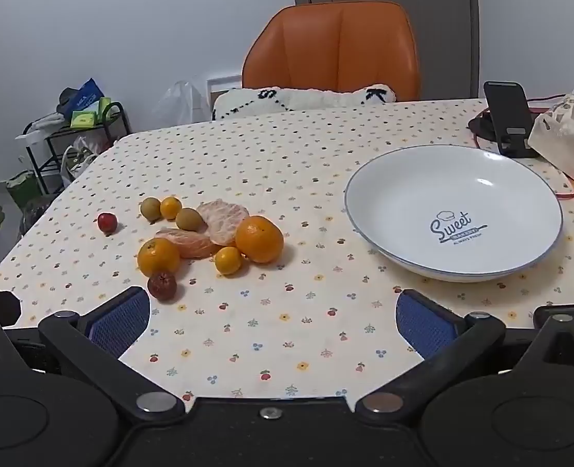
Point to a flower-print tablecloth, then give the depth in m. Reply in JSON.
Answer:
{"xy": [260, 323], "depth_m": 0.293}

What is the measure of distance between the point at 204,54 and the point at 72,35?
775 mm

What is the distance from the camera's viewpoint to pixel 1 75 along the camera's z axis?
5.823 ft

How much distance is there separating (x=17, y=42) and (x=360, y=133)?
7.306 feet

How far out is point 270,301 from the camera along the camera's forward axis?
311 mm

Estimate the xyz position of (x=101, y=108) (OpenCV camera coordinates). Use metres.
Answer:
(-0.961, -0.630, 1.759)

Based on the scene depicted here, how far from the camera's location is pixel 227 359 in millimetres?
268

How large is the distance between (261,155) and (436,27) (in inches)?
59.94

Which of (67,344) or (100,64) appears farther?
(100,64)

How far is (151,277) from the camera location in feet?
1.049

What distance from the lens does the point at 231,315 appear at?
0.303 m

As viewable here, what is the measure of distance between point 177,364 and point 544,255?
0.940 feet

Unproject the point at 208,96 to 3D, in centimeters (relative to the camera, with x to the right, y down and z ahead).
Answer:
(-38.3, -66.7, 178.5)

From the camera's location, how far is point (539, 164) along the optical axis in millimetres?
406

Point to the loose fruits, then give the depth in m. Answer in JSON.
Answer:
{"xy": [203, 237], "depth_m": 0.362}

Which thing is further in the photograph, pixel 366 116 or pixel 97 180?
pixel 366 116

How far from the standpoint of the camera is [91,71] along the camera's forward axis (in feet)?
5.834

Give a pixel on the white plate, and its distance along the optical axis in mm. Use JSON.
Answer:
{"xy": [368, 188], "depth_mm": 372}

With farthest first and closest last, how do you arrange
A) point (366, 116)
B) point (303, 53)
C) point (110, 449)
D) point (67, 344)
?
point (303, 53) > point (366, 116) > point (67, 344) > point (110, 449)

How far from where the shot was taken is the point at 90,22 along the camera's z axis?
1.606 m
